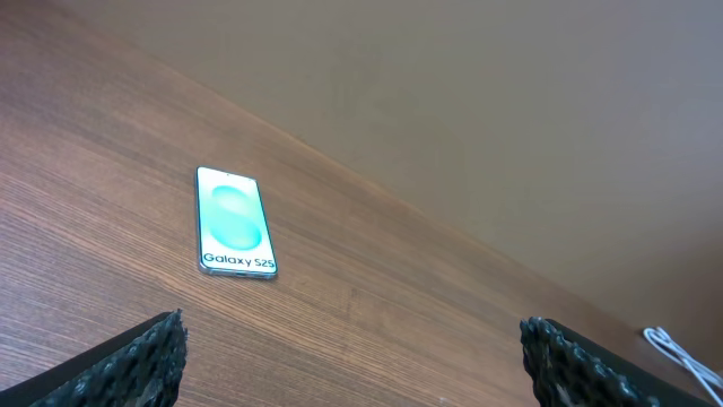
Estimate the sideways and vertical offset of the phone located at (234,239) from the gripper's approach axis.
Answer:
The gripper should go 11.9 cm left and 10.6 cm down.
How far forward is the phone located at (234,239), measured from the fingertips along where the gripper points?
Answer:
Approximately 22.1 cm.
